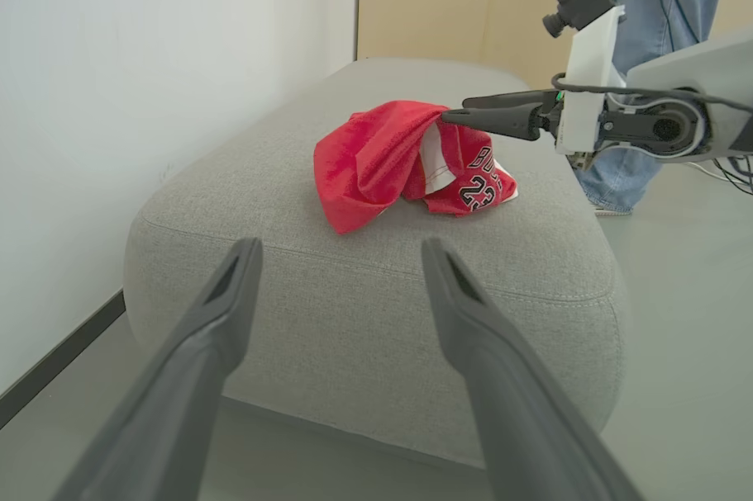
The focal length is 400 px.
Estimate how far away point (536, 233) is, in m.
0.40
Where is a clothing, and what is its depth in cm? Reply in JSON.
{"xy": [616, 180], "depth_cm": 106.1}
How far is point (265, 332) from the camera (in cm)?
42.3
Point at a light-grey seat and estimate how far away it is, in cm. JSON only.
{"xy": [344, 367], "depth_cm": 40.9}
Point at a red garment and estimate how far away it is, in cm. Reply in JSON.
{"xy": [395, 153], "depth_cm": 35.5}
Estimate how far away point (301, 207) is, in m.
0.43
